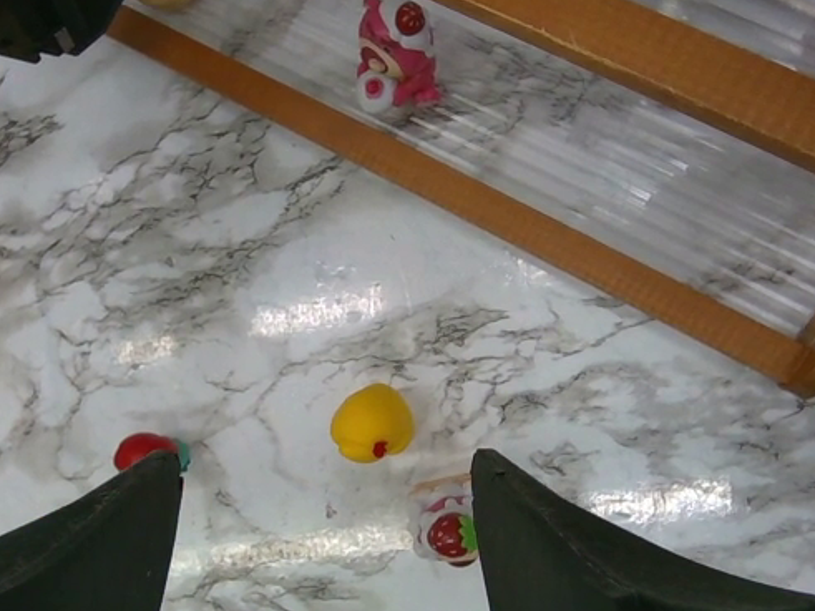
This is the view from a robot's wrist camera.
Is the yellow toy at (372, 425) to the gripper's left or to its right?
right

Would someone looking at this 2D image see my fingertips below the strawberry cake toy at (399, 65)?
yes

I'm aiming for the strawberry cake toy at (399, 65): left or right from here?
right

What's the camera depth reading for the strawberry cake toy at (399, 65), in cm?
30.6 centimeters

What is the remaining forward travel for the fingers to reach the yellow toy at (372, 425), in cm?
11.3 centimeters

